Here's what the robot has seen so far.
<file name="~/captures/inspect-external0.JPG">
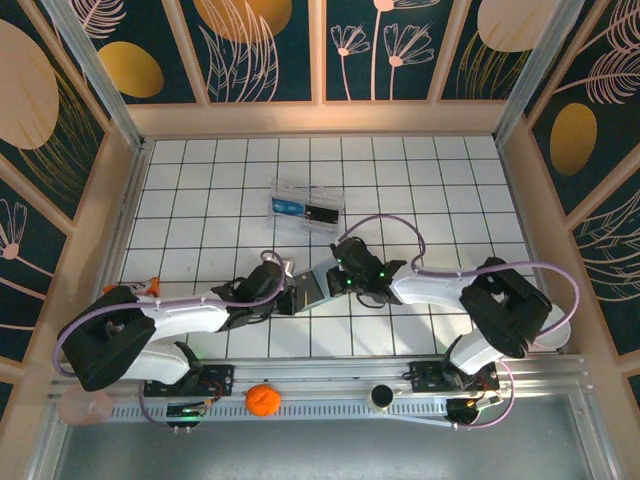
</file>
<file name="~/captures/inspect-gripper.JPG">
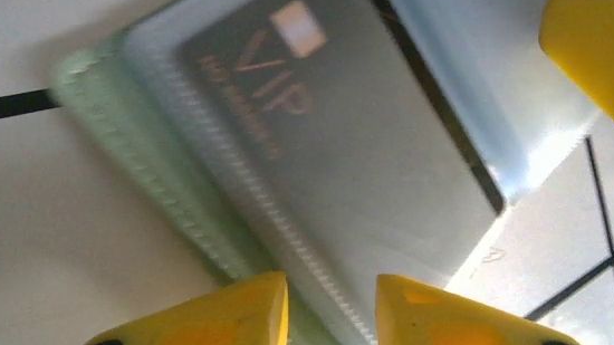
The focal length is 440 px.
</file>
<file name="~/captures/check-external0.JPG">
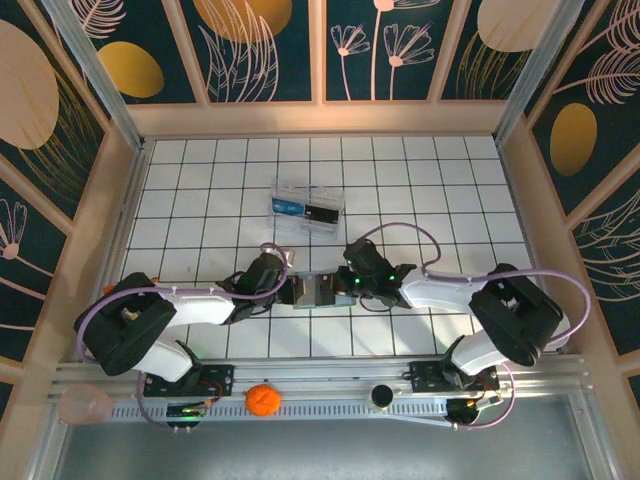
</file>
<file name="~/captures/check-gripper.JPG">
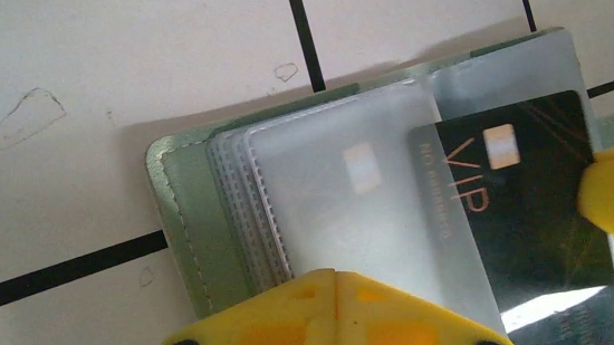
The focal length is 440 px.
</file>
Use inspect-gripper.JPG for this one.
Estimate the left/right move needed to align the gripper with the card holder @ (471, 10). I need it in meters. 0.040 to the right
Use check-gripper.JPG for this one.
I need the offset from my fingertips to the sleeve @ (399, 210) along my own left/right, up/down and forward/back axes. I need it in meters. 0.017 to the right, 0.007 up, 0.020 forward
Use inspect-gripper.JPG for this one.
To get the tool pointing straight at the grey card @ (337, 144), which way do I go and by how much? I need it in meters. 0.002 to the right, 0.025 up
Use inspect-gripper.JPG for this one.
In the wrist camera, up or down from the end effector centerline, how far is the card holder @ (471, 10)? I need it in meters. 0.048 up
